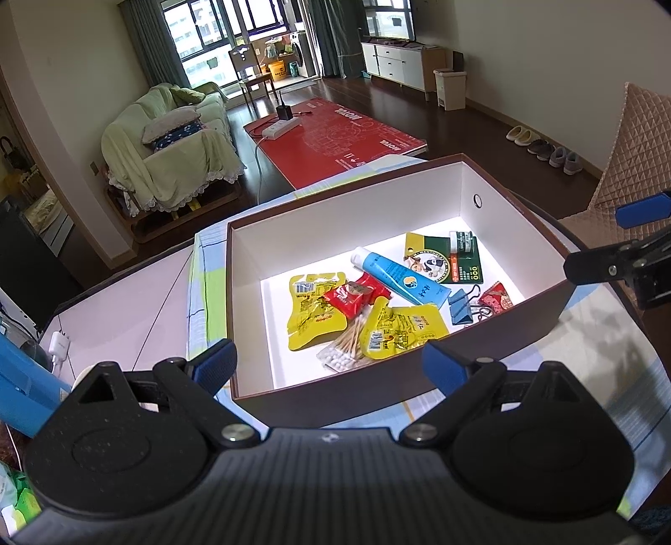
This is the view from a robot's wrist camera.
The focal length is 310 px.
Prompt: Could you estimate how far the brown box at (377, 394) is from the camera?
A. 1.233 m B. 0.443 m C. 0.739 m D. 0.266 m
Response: D. 0.266 m

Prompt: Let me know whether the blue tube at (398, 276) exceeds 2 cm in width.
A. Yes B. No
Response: A. Yes

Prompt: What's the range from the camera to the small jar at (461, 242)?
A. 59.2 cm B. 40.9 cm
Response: B. 40.9 cm

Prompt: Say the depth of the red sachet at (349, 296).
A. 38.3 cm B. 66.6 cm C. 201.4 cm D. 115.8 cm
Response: A. 38.3 cm

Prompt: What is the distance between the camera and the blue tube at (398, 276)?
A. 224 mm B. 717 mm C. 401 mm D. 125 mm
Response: C. 401 mm

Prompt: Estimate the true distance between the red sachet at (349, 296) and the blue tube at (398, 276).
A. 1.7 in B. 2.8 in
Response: B. 2.8 in

